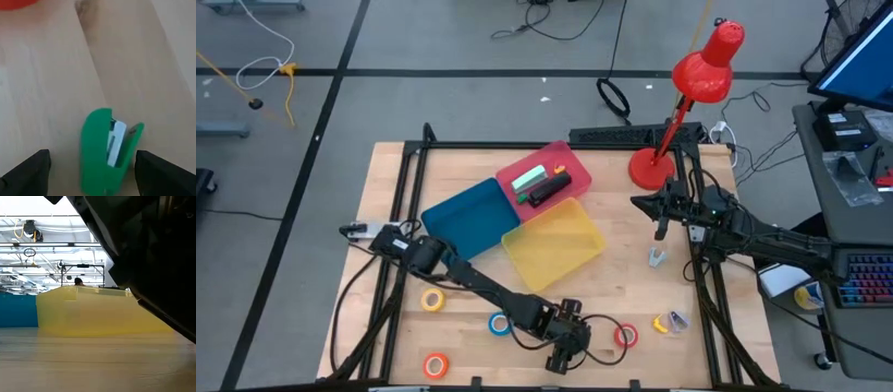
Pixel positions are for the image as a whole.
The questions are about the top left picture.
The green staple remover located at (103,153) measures 2.2 cm across.
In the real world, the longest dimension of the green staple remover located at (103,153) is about 3.5 cm.
